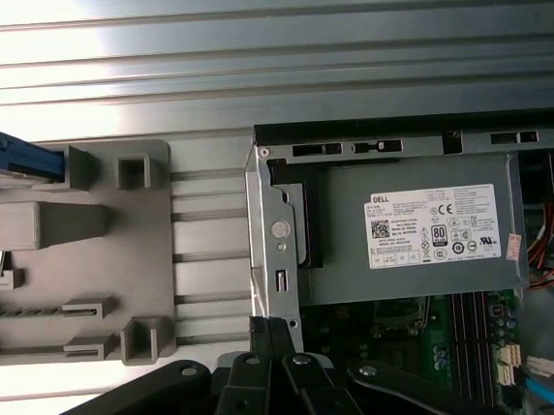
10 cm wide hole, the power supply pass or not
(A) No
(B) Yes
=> (B)
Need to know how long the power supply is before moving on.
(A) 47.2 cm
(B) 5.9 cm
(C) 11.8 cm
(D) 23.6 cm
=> (C)
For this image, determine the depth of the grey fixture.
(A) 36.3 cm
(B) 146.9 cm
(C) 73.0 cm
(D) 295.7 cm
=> (A)
